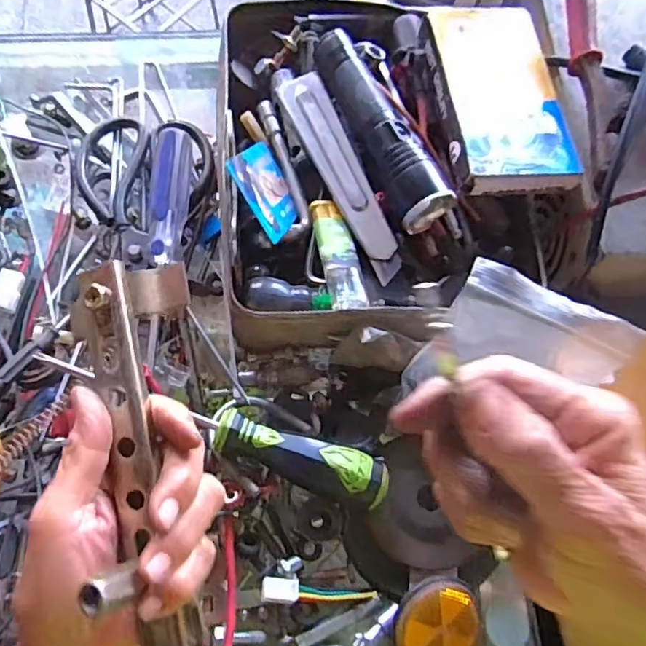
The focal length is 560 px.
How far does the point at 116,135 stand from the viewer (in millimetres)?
421

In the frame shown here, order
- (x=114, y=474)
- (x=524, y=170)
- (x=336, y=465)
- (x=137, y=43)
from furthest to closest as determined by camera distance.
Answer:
(x=137, y=43) → (x=524, y=170) → (x=336, y=465) → (x=114, y=474)

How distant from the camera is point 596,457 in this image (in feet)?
0.696

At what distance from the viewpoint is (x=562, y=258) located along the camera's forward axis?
0.416 meters

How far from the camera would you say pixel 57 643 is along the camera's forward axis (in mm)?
215

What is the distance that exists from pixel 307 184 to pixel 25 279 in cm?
20.9

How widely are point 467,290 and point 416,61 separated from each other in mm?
191

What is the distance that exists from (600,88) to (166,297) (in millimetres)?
301

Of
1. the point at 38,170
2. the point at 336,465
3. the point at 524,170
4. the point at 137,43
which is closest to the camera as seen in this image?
the point at 336,465

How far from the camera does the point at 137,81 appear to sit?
0.445 meters

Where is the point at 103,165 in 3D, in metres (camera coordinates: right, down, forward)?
(-0.169, -0.117, 0.418)

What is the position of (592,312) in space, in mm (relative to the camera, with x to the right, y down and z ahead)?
(141, -3, 324)

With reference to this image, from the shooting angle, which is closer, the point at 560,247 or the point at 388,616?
the point at 388,616

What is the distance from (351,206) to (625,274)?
18.4cm

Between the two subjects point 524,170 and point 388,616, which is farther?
point 524,170

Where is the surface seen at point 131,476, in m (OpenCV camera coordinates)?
(-0.089, 0.072, 0.242)

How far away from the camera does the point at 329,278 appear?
354 mm

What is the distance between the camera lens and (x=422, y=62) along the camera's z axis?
1.352ft

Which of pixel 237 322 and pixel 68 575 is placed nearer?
pixel 68 575

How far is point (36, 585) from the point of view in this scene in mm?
209

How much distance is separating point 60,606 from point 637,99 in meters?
0.415

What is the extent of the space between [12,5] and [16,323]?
6.113 feet

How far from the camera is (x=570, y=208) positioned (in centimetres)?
40.7
